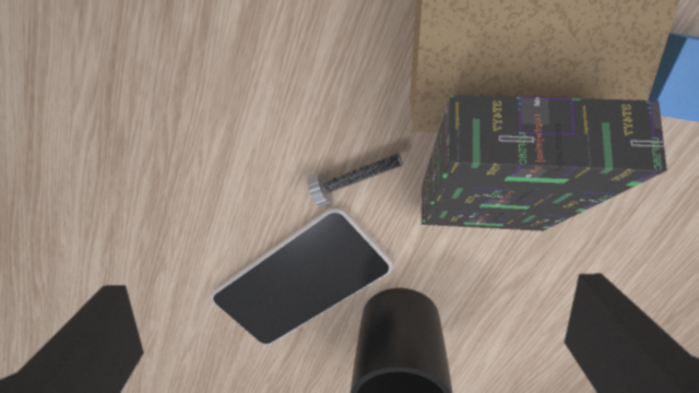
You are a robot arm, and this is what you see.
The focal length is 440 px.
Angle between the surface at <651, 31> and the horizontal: 0°
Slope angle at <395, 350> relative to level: 89°
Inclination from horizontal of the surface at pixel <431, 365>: 89°
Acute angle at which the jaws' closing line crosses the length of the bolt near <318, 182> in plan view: 23°
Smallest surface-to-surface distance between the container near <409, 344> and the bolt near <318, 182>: 10cm
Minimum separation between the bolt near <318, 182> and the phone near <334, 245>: 1cm
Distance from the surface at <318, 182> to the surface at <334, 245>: 6cm
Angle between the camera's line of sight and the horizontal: 62°
